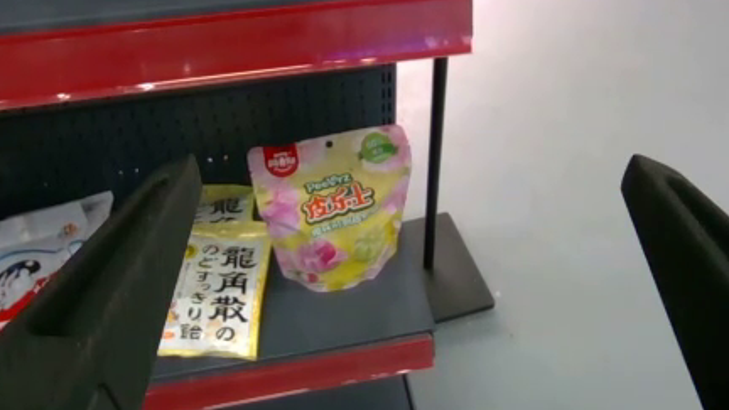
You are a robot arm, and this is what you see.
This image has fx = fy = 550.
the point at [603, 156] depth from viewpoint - 167.2 centimetres
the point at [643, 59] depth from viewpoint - 201.1 centimetres
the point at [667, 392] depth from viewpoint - 116.9 centimetres
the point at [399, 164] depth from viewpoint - 62.4 centimetres
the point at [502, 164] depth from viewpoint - 165.3 centimetres
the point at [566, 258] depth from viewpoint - 140.9 centimetres
